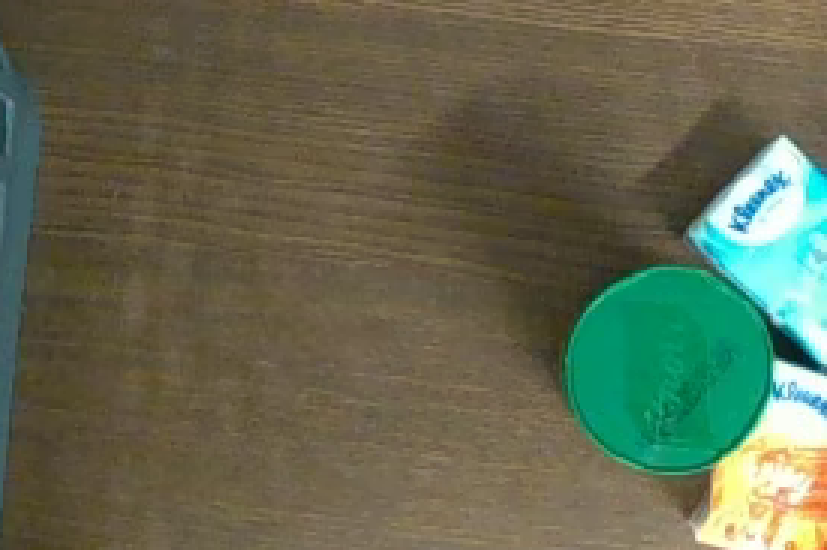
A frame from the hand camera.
Does the width of the green lid exceed 1 inch? Answer yes or no. Answer: Yes.
Give the horizontal direction the green lid has to move in to be centred in the image. Answer: Left.
